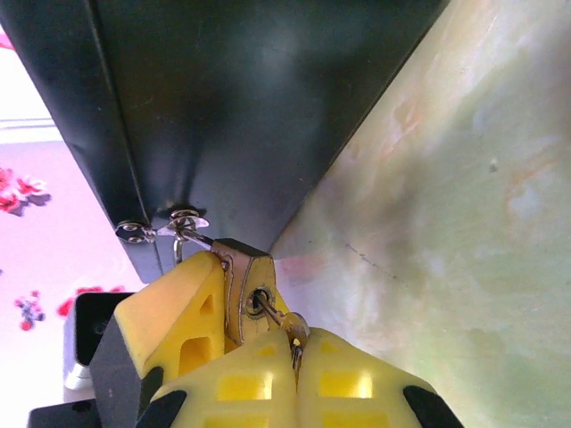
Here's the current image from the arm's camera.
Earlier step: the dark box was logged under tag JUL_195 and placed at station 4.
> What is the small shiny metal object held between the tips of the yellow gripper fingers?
It is a key.
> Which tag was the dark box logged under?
Tag JUL_195
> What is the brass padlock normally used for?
It is used to fasten something shut so that it can't be opened without unlocking it.
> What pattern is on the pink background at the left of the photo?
It has a floral pattern with red and pink flowers.
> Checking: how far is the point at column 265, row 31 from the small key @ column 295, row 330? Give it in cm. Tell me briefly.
Roughly 7.1 centimeters in a straight line.
